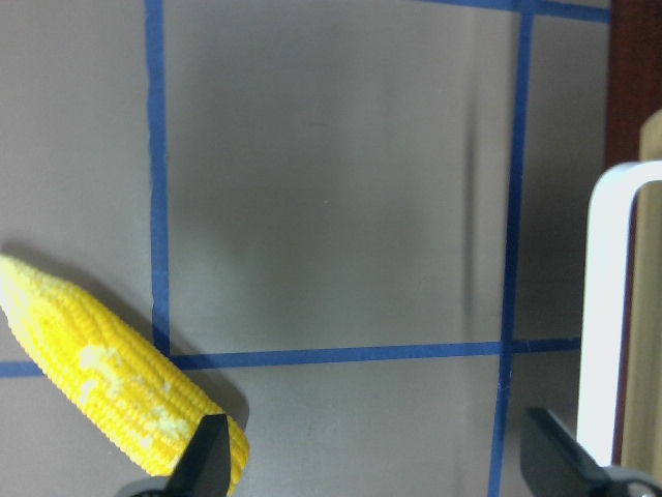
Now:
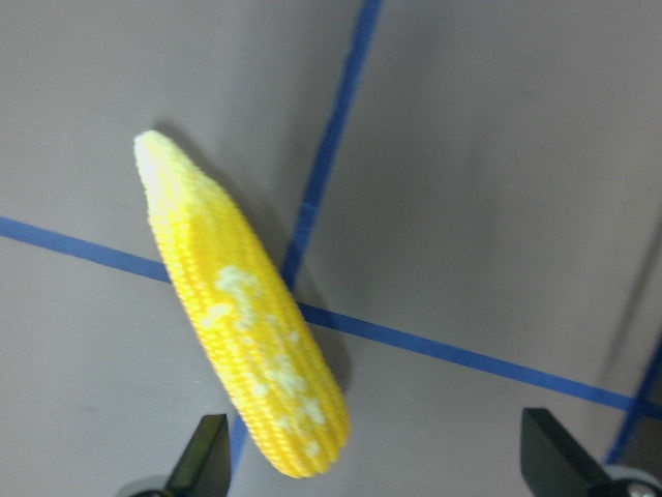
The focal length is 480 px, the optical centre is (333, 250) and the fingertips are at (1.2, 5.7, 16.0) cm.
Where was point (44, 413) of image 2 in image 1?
out of view
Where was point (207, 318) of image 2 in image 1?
[81, 396]
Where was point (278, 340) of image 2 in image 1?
[151, 394]
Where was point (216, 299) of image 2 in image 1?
[83, 378]
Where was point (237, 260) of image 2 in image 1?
[93, 339]
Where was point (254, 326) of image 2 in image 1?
[124, 389]
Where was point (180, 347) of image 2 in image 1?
[81, 428]
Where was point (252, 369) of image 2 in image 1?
[134, 426]
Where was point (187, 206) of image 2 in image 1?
[35, 308]
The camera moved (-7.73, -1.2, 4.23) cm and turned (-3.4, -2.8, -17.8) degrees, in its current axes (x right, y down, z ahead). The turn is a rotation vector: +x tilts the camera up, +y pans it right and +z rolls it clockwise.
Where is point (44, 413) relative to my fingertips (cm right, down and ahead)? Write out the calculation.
Match in image 1: out of view, so can't triangulate
Estimated depth ≈ 27.0 cm
Right of the camera = (x − centre x) × depth / focal length = (44 − 333) × 27.0 / 480 = -16.3 cm
Down from the camera = (y − centre y) × depth / focal length = (413 − 250) × 27.0 / 480 = 9.2 cm
Offset = (right, down, depth) − fingertips = (-16.3, 9.2, 27.0) − (1.2, 5.7, 16.0) = (-17.5, 3.5, 11.0) cm
If I closed now, would that point be between the fingertips? no
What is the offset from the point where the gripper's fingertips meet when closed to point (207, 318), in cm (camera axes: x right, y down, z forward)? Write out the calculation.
Match in image 1: (81, 396)
Lens distortion: small
With the camera's turn undone = (81, 396) rotated by (3.4, 2.8, 17.8) degrees = (86, 286)
Shift in x = 86 − 207 = -121 px
Pixels from centre = 86 − 333 = -247 px
Depth = (focal length × move right − pixels from centre × move ahead) / shift = (480 × (-7.73) − (-247) × 4.23) / (-121) = (-3710.4 − (-1044.81)) / (-121) = -2665.59 / (-121) = 22.0 cm
Right of the camera = (x − centre x) × depth / focal length = (207 − 333) × 22.0 / 480 = -5.8 cm
Down from the camera = (y − centre y) × depth / focal length = (318 − 250) × 22.0 / 480 = 3.1 cm
Offset = (right, down, depth) − fingertips = (-5.8, 3.1, 22.0) − (1.2, 5.7, 16.0) = (-7.0, -2.6, 6.0) cm
If I closed now, would that point be between the fingertips? no
